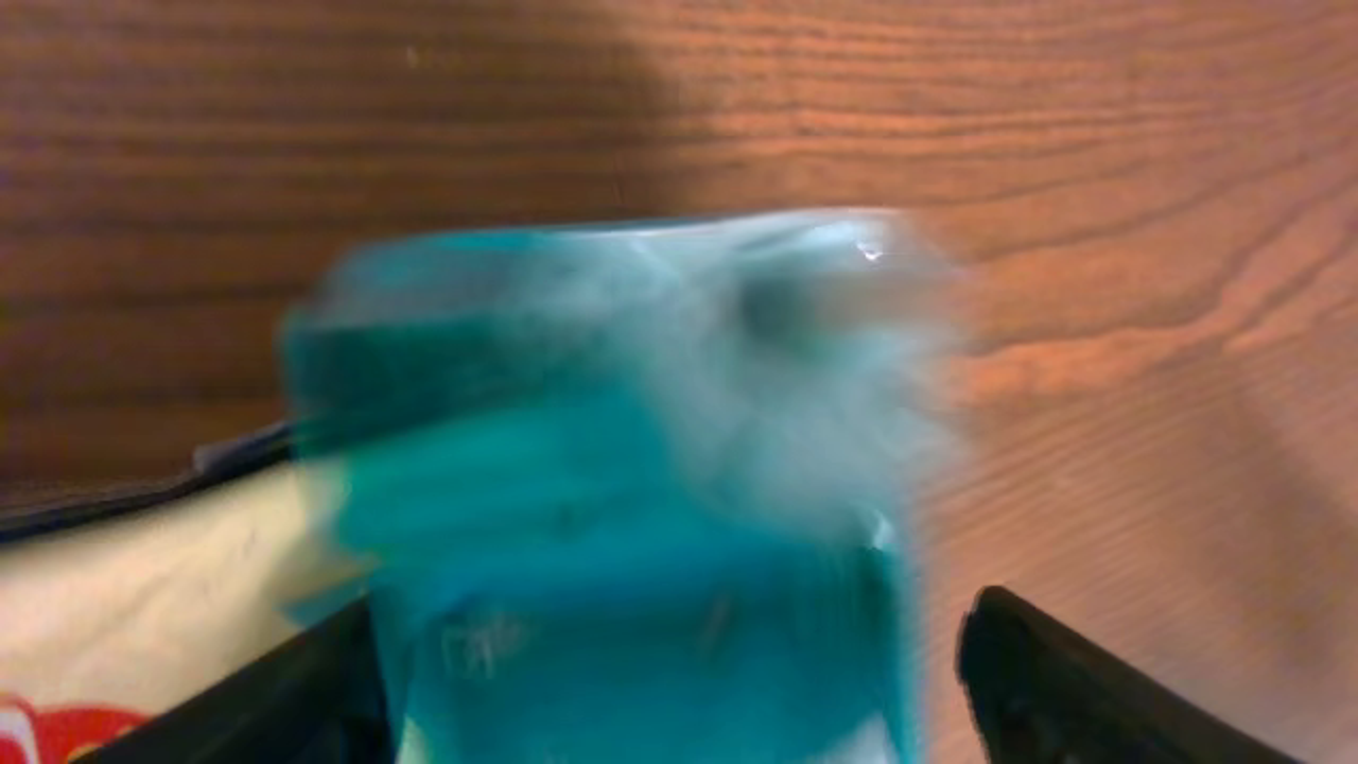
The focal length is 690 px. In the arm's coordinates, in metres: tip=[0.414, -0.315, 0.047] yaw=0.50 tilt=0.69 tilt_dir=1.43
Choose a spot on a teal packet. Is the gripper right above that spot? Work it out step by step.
Teal packet: pixel (635, 510)
Going straight down, the gripper lands at: (561, 560)
Gap right in the picture ≈ 0.016 m
Gap up in the picture ≈ 0.011 m
Picture right, in the arm's axes = (cos(yaw), sin(yaw)) = (cos(0.50), sin(0.50)) = (0.878, 0.479)
Picture up, in the arm's axes = (-sin(yaw), cos(yaw)) = (-0.479, 0.878)
Move = gap right · picture right + gap up · picture up = 0.016 · (0.878, 0.479) + 0.011 · (-0.479, 0.878) = (0.009, 0.017) m
New position = tip + move = (0.414, -0.315) + (0.009, 0.017) = (0.423, -0.298) m
Length of the move = √(0.009² + 0.017²) = 0.019 m
Lined up (within 0.02 m)? 0.019 < 0.02, so yes
